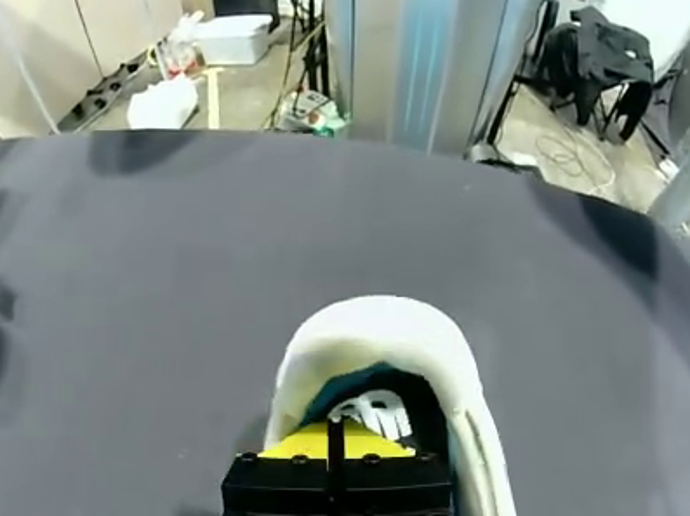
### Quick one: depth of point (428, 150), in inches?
The camera is separated from point (428, 150) by 24.1 inches.

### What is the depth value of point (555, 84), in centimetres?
The range from the camera to point (555, 84) is 168.8 centimetres.

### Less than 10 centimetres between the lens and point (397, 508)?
yes

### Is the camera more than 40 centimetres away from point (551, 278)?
no

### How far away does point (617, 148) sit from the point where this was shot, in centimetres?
Along the camera's viewing axis, point (617, 148) is 161.8 centimetres out.

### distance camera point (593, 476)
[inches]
Relative to the camera, point (593, 476) sits at a depth of 5.9 inches.

